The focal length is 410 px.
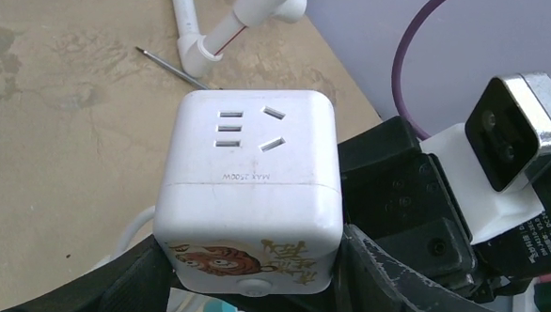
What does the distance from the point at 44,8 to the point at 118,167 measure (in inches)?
6.79

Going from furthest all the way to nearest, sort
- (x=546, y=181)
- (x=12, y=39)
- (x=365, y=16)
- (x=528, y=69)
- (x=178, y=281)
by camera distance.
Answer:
(x=365, y=16) → (x=528, y=69) → (x=12, y=39) → (x=546, y=181) → (x=178, y=281)

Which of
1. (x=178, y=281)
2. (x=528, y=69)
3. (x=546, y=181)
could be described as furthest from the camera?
(x=528, y=69)

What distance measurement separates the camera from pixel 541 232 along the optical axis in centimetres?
21.7

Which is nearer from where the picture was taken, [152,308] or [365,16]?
[152,308]

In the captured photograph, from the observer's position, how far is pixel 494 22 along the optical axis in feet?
2.135

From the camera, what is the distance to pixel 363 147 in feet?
0.663

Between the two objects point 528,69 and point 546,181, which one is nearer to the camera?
point 546,181

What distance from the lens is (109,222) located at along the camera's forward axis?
355 mm

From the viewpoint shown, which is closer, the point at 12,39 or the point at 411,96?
the point at 12,39

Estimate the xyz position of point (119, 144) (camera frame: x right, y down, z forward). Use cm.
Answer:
(-15.0, -1.1, 39.1)

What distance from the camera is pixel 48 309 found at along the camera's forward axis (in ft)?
0.250

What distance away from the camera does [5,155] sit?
32.1 cm

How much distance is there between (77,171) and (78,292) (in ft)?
0.977

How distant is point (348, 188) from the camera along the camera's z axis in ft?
0.688

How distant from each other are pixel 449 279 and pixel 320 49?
605 mm

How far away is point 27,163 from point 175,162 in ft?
0.889

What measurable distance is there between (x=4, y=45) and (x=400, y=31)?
0.605 metres

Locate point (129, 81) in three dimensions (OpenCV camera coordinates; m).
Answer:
(-0.153, -0.078, 0.427)

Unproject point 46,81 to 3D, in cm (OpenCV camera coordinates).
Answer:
(-20.7, -6.8, 36.8)

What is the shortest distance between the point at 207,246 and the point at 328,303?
105 millimetres

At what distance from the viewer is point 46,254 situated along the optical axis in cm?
31.2

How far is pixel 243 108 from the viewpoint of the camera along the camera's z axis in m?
0.128
